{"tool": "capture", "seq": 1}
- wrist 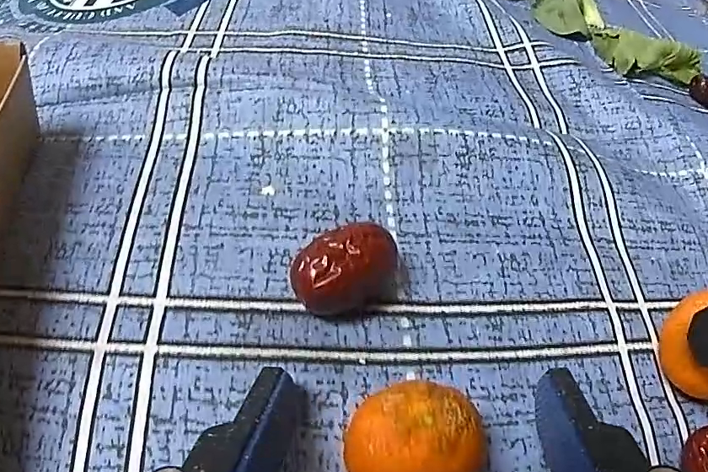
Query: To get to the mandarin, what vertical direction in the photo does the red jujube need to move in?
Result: Down
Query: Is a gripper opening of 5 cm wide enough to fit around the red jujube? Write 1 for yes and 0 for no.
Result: 1
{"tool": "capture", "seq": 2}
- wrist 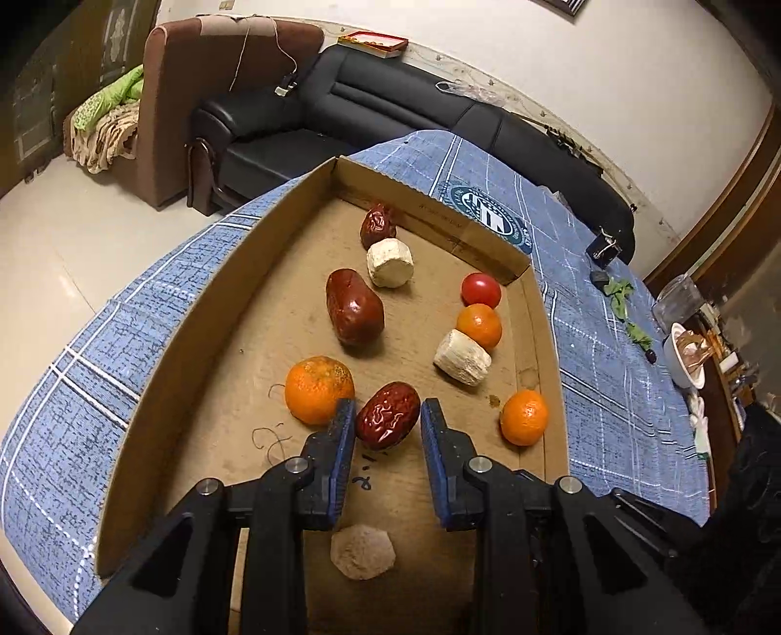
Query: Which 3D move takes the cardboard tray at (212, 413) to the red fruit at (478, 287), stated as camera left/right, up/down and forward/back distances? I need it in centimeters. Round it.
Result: 15 cm right, then 7 cm up, then 10 cm forward
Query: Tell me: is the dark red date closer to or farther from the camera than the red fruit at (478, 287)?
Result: Closer
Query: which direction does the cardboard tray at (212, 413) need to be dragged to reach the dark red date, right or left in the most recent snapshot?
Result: Right
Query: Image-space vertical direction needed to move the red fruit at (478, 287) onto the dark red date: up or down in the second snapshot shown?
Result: Down
